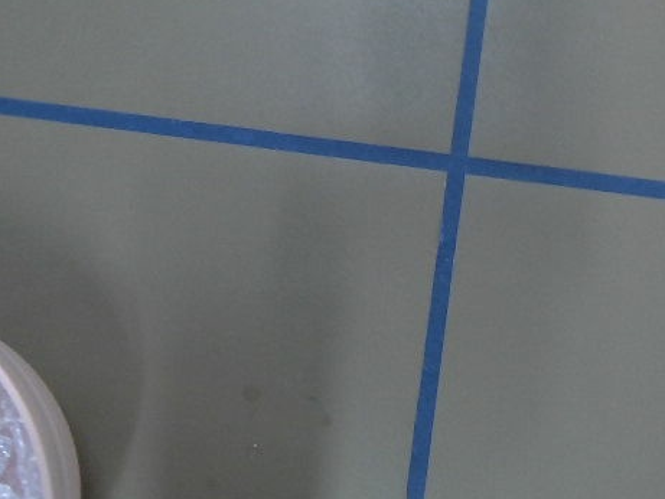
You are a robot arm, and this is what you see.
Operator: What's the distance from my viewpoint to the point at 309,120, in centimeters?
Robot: 38.2 cm
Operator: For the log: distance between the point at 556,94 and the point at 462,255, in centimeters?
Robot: 10.6 cm
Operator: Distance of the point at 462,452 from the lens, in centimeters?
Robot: 35.4 cm
